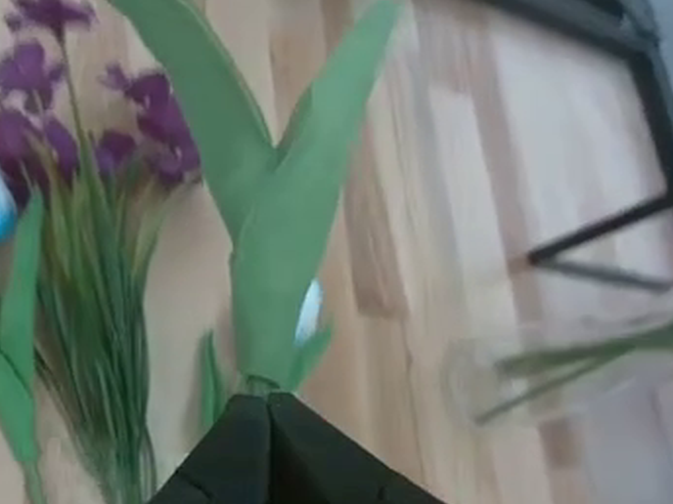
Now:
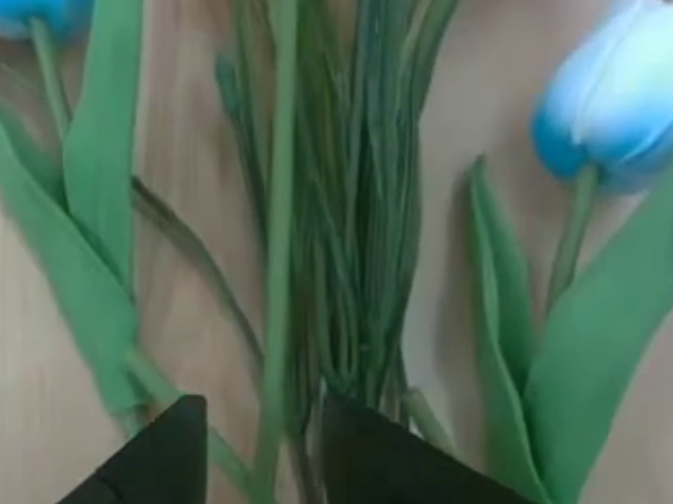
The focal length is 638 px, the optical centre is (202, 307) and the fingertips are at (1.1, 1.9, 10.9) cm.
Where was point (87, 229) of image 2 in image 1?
[11, 360]
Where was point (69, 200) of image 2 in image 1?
[0, 343]
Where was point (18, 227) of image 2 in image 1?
out of view
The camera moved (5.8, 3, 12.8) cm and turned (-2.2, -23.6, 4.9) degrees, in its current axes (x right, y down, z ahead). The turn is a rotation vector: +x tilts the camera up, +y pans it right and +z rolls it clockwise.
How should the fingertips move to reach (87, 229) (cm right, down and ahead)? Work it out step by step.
Match in image 1: (11, 360)
Lens distortion: small
With the camera's turn undone = (11, 360) rotated by (2.2, 23.6, -4.9) degrees = (283, 338)
Disparity in x = 283 - 87 = 196 px
Pixels from centre = 283 - 202 = 81 px
Depth = (focal length * move right - pixels from centre * move ahead) / disparity = (638 * 5.8 - 81 * 12.8) / 196 = (3700.4 - 1036.8) / 196 = 2663.6 / 196 = 13.6 cm
Right of the camera = (x - centre x) * depth / focal length = (87 - 202) * 13.6 / 638 = -2.5 cm
Down from the camera = (y - centre y) * depth / focal length = (229 - 307) * 13.6 / 638 = -1.7 cm
From the fingertips = (right, down, depth) - fingertips = (-2.5, -1.7, 13.6) - (1.1, 1.9, 10.9) = (-3.6, -3.6, 2.7) cm
Would closing now pinch that exact spot? no
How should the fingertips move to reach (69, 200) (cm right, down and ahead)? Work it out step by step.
Match in image 1: (0, 343)
Lens distortion: small
With the camera's turn undone = (0, 343) rotated by (2.2, 23.6, -4.9) degrees = (272, 323)
Disparity in x = 272 - 69 = 203 px
Pixels from centre = 272 - 202 = 70 px
Depth = (focal length * move right - pixels from centre * move ahead) / disparity = (638 * 5.8 - 70 * 12.8) / 203 = (3700.4 - 896) / 203 = 2804.4 / 203 = 13.8 cm
Right of the camera = (x - centre x) * depth / focal length = (69 - 202) * 13.8 / 638 = -2.9 cm
Down from the camera = (y - centre y) * depth / focal length = (200 - 307) * 13.8 / 638 = -2.3 cm
From the fingertips = (right, down, depth) - fingertips = (-2.9, -2.3, 13.8) - (1.1, 1.9, 10.9) = (-4.0, -4.2, 2.9) cm
Would closing now pinch that exact spot? no
